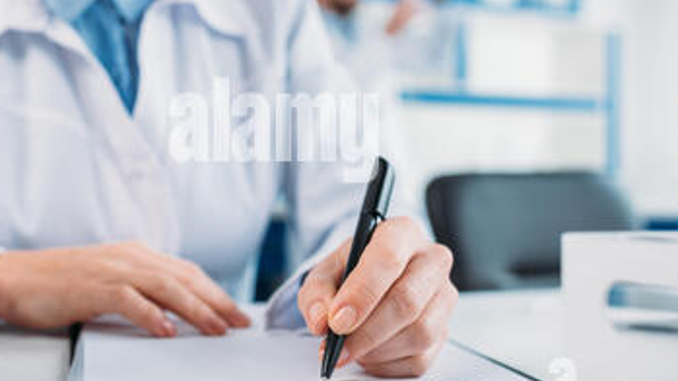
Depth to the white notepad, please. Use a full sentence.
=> The estimated depth of the white notepad from the camera is 629 mm.
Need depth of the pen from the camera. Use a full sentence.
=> Along the camera's viewing axis, the pen is 608 mm out.
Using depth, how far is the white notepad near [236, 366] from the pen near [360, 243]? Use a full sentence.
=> Between the white notepad near [236, 366] and the pen near [360, 243], the distance is 93 mm.
